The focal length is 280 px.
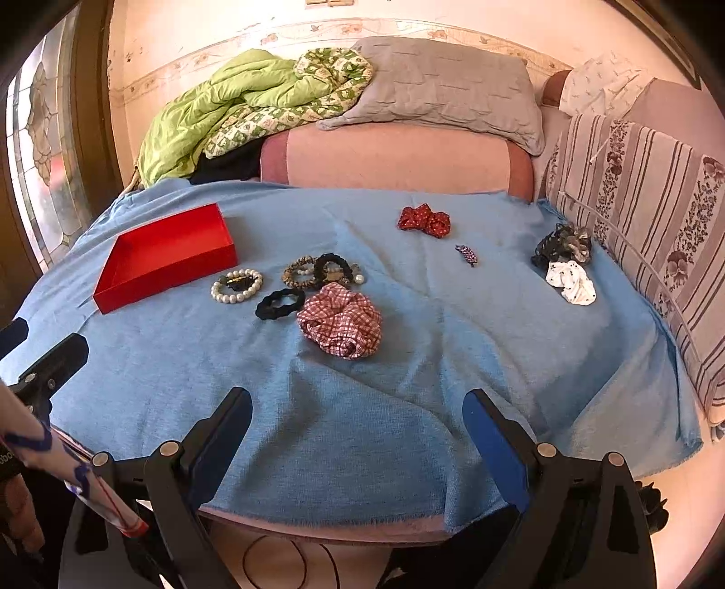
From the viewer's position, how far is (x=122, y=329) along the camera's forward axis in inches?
10.37

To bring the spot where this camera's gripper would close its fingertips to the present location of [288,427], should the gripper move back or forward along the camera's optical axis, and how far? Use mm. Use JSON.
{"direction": "forward", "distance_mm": 64}

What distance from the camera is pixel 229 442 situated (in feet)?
0.267

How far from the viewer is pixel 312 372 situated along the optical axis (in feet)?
0.711

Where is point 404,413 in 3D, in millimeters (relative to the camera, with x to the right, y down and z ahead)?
(35, 75, 195)

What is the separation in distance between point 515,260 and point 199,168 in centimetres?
90.6

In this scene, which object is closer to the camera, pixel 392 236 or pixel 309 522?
pixel 309 522

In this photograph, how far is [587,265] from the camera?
379mm

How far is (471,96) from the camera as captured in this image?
1.830 ft

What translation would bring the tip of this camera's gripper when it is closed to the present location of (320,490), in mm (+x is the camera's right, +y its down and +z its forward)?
(-27, 87, 35)

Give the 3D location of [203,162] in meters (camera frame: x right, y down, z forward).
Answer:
(-0.492, -0.479, 0.693)

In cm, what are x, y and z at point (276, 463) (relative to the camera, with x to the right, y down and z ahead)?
(-5.9, 10.9, 17.5)

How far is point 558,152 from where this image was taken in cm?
52.3

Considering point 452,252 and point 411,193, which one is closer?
point 452,252

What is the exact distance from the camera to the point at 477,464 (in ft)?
0.521

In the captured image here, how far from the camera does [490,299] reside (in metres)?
0.320

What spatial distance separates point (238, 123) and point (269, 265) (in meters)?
0.607

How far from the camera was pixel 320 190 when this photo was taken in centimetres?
63.8

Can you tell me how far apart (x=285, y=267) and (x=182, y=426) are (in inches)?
9.73

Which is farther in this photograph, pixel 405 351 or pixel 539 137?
pixel 539 137

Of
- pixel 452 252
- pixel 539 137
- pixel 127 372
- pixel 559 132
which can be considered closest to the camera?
pixel 127 372

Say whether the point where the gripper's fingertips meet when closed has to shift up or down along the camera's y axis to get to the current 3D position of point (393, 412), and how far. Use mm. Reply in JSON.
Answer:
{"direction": "down", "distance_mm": 38}

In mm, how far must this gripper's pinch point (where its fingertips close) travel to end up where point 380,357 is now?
123

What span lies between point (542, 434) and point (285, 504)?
0.211 meters

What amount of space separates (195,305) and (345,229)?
0.879ft

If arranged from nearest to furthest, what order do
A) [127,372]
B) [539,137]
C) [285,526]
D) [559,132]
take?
[285,526] < [127,372] < [559,132] < [539,137]

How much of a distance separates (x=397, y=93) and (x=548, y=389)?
749 mm
